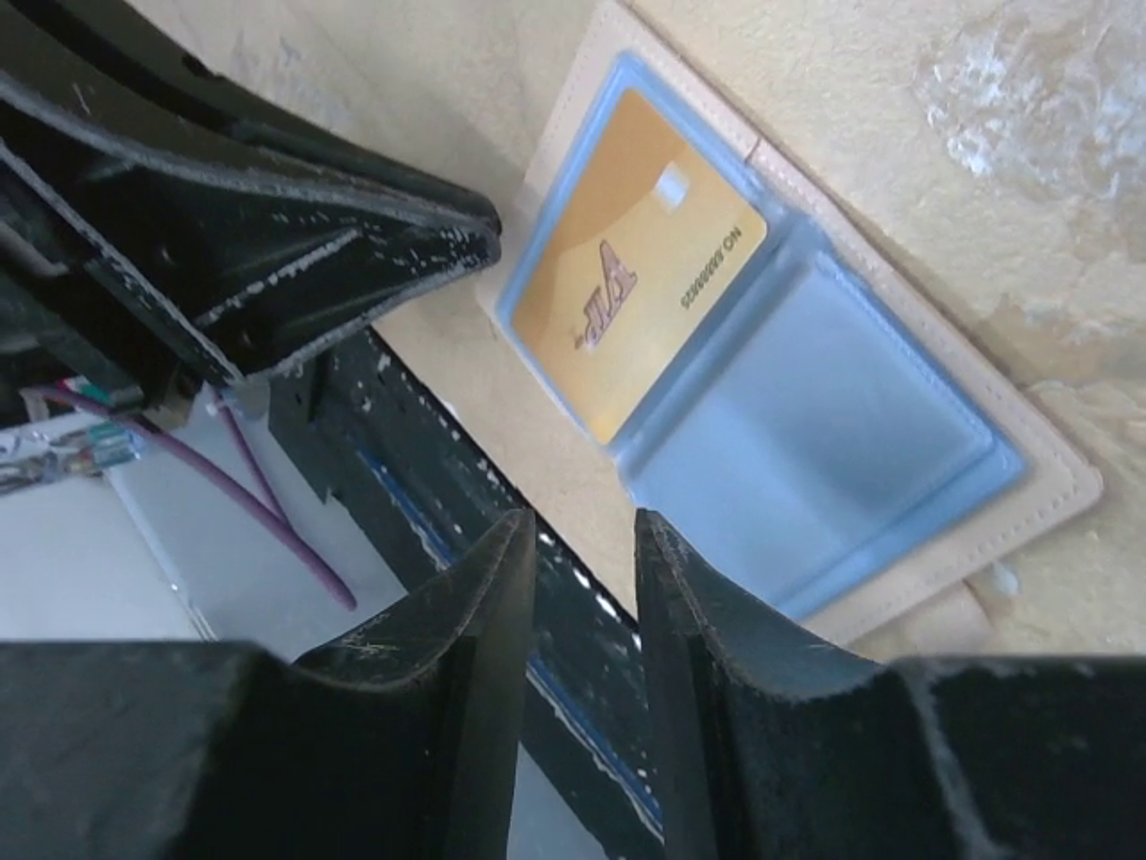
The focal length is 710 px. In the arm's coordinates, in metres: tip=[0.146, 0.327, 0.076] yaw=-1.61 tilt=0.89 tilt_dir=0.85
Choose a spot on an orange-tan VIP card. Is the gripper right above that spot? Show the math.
Orange-tan VIP card: at (654, 233)
Spot straight below the gripper: (719, 459)
Error right in the image ≈ -0.023 m
Error up in the image ≈ 0.055 m
Image right, in the arm's axes = (cos(yaw), sin(yaw)) = (cos(-1.61), sin(-1.61)) = (-0.039, -0.999)
Image up, in the arm's axes = (-sin(yaw), cos(yaw)) = (0.999, -0.039)
Move = error right · image right + error up · image up = -0.023 · (-0.039, -0.999) + 0.055 · (0.999, -0.039) = (0.056, 0.021) m
Goal = tip + move = (0.146, 0.327) + (0.056, 0.021) = (0.202, 0.348) m
Distance to move = √(0.056² + 0.021²) = 0.060 m
Lined up (within 0.02 m)? 0.060 ≥ 0.02, so no
